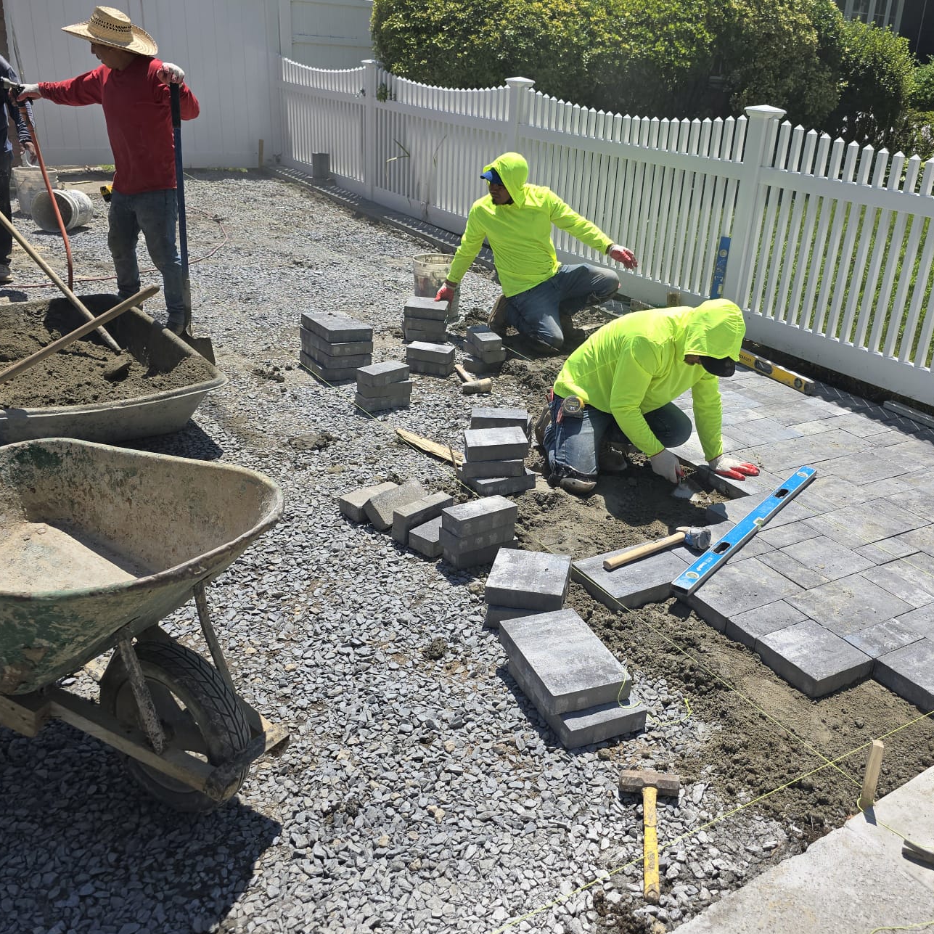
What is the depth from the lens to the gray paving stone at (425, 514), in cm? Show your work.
Opposite edges: (392, 537), (444, 492)
True size parallel to the image plane ≈ 34.8 cm
Size in the image = √((444 − 392)² + (537 − 492)²) = 69 px
Focal length ≈ 910 px
Depth = focal length × true size / size in the image = 910 × 34.8 / 69 = 459.0 cm
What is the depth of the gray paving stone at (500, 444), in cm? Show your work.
Opposite edges: (465, 446), (529, 443)
True size parallel to the image plane ≈ 35.5 cm
Size in the image = √((529 − 465)² + (446 − 443)²) = 64 px
Depth = focal length × true size / size in the image = 910 × 35.5 / 64 = 504.8 cm
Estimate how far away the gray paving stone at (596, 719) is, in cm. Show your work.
Opposite edges: (554, 732), (646, 710)
True size parallel to the image plane ≈ 35.4 cm
Size in the image = √((646 − 554)² + (732 − 710)²) = 95 px
Depth = focal length × true size / size in the image = 910 × 35.4 / 95 = 339.1 cm
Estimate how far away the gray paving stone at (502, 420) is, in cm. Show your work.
Opposite edges: (470, 417), (528, 420)
True size parallel to the image plane ≈ 34.4 cm
Size in the image = √((528 − 470)² + (420 − 417)²) = 58 px
Depth = focal length × true size / size in the image = 910 × 34.4 / 58 = 539.7 cm
